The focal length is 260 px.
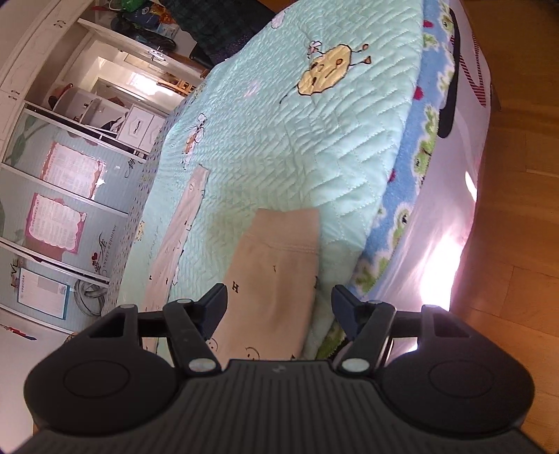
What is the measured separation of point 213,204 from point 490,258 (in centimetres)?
56.8

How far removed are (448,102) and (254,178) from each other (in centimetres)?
23.0

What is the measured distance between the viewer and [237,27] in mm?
888

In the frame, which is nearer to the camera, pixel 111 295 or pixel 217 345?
pixel 217 345

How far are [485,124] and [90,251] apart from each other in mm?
2729

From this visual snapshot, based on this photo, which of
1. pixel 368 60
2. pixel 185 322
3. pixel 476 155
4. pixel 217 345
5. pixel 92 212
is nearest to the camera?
pixel 185 322

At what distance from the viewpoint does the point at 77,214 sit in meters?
1.848

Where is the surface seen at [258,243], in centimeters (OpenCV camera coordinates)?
(-2.0, 1.3, 22.0)

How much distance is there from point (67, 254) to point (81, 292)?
41.3 cm

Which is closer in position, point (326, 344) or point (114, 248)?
point (326, 344)

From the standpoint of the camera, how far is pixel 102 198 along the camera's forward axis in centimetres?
198.4

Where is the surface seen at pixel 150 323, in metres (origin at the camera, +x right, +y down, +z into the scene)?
(-0.048, 0.035, 0.082)

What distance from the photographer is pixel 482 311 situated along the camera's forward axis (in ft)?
1.363

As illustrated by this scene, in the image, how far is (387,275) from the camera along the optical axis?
0.181 meters

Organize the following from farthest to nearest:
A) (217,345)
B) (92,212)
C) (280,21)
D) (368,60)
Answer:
(92,212) → (280,21) → (217,345) → (368,60)

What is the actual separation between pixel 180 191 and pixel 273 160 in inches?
13.21

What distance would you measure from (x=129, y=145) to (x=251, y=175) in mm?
2302

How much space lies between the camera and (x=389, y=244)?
17.0cm

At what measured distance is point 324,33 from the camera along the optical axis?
0.264 meters

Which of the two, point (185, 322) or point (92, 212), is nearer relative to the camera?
point (185, 322)

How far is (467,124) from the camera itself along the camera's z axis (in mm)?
237

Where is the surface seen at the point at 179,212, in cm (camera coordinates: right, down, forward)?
(-19.7, -3.1, 47.7)

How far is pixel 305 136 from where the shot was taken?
223mm
